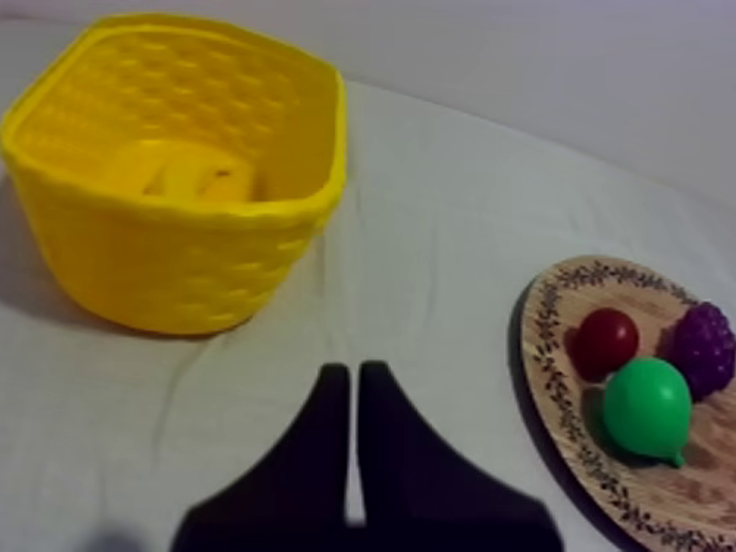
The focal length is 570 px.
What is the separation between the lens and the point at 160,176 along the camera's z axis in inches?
15.83

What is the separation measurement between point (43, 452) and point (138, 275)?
0.11 m

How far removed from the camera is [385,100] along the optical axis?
2.058ft

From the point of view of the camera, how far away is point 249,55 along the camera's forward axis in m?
0.40

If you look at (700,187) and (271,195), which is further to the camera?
(700,187)

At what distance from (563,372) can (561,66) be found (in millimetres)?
404

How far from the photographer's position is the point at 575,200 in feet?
1.99

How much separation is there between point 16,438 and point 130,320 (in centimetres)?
9.5

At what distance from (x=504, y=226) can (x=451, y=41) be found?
241 mm

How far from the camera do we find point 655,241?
0.61 meters

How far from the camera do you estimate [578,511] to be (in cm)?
33.1

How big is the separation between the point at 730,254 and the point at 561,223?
0.34 m

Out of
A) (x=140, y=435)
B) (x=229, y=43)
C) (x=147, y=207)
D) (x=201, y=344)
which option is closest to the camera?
(x=147, y=207)

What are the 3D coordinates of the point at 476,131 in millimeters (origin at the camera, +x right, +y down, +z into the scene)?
(128, -169, 643)

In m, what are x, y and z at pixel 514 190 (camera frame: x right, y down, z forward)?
(0.153, -0.089, 0.575)

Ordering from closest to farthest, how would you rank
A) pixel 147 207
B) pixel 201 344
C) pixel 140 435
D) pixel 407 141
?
1. pixel 147 207
2. pixel 140 435
3. pixel 201 344
4. pixel 407 141

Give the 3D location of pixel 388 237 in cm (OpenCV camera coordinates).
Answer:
(1.7, -3.1, 45.9)

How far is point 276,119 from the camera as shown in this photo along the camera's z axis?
430 millimetres

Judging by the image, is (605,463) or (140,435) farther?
(605,463)

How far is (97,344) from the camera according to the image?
30.7 cm

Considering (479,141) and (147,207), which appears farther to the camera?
(479,141)

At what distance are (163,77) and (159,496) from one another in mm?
307

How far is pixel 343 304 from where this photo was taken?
0.39 m
